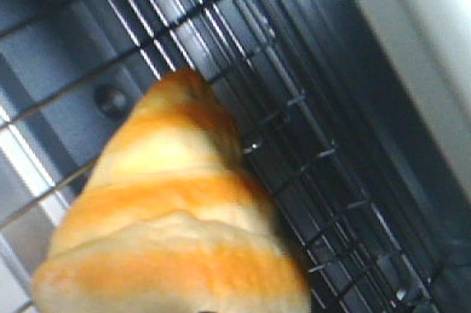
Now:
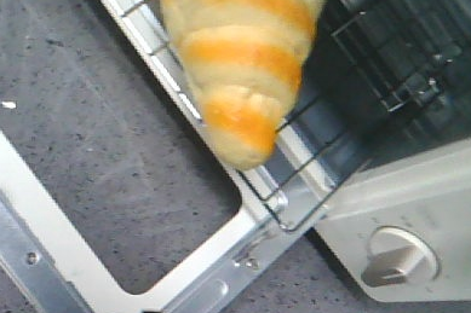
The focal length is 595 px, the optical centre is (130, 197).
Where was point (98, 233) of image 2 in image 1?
out of view
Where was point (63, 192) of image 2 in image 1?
out of view
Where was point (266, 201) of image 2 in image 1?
out of view
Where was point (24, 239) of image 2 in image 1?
out of view
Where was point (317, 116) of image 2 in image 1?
out of view
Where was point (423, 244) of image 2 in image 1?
out of view
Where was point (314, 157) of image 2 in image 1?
out of view
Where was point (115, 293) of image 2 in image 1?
out of view
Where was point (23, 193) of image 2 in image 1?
out of view
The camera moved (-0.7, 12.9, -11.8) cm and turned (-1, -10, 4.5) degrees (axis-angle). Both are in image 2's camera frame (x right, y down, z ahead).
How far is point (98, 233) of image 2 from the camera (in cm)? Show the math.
In image 1: out of view, so can't triangulate
Estimated depth ≈ 33.7 cm
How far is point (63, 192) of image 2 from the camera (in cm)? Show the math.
In image 1: out of view, so can't triangulate
Estimated depth ≈ 33.6 cm
